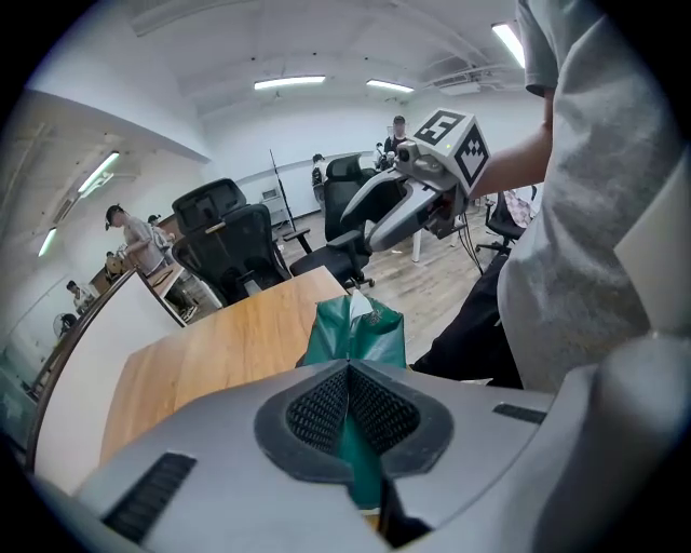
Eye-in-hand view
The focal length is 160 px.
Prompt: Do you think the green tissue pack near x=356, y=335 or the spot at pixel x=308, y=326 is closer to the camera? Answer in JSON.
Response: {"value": "green tissue pack near x=356, y=335"}

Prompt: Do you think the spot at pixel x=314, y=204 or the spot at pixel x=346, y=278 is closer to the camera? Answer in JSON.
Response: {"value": "spot at pixel x=346, y=278"}

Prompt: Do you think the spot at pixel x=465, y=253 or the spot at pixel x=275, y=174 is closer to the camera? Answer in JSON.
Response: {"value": "spot at pixel x=465, y=253"}

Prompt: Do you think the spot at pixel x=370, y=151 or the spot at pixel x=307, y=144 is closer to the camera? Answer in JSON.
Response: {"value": "spot at pixel x=307, y=144"}

